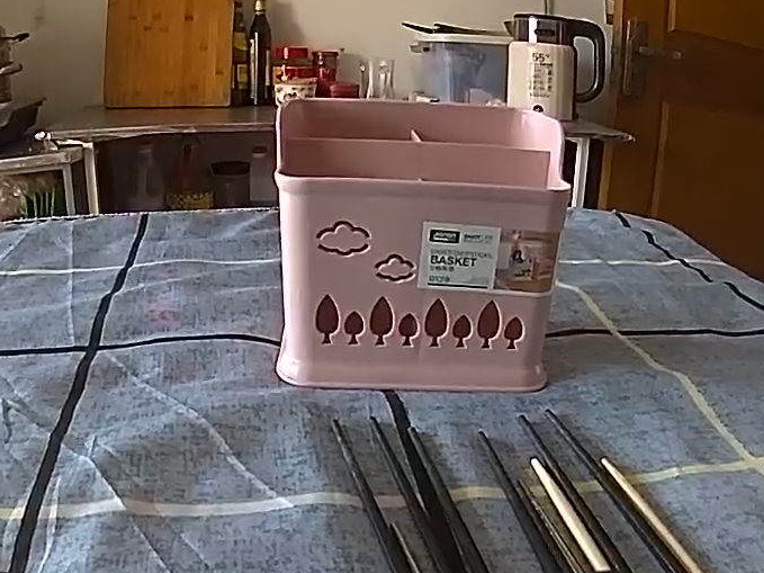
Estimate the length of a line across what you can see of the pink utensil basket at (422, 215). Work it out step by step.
Real size ≈ 13.4 cm
Edges: (283, 241), (556, 250)
Apparent size = √((556 − 283)² + (250 − 241)²) = 273 px
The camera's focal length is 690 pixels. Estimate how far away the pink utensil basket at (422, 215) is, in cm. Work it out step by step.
Distance from the camera = focal length × real size / apparent size = 690 × 13.4 / 273 = 33.9 cm
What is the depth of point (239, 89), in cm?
153.2
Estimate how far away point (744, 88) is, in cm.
132.2
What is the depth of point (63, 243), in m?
0.572
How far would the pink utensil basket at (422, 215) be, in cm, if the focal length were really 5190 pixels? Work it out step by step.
Distance from the camera = focal length × real size / apparent size = 5190 × 13.4 / 273 = 254.7 cm
